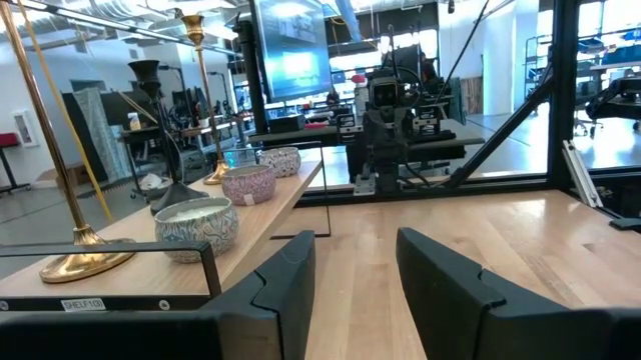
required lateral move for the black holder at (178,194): left
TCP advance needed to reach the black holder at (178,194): 10 inches
